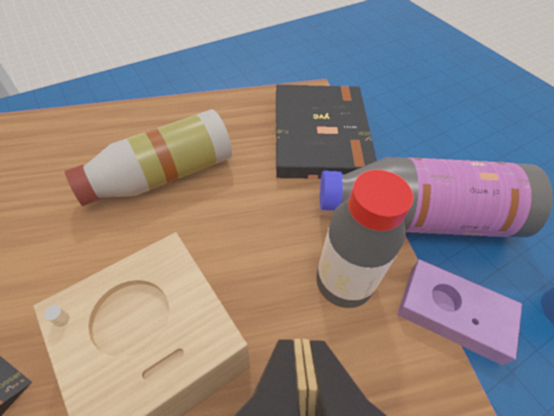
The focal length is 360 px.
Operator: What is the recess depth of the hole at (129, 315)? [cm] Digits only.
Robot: 0.6
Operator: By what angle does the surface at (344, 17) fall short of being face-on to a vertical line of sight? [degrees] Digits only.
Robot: 0
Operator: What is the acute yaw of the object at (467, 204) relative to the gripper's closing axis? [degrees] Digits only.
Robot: 1
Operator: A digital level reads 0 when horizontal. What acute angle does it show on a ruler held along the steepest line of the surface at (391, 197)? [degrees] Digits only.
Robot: 0
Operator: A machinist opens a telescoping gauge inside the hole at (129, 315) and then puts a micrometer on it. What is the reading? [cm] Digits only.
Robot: 4.2
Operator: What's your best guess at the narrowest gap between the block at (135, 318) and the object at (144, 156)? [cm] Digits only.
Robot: 7.3
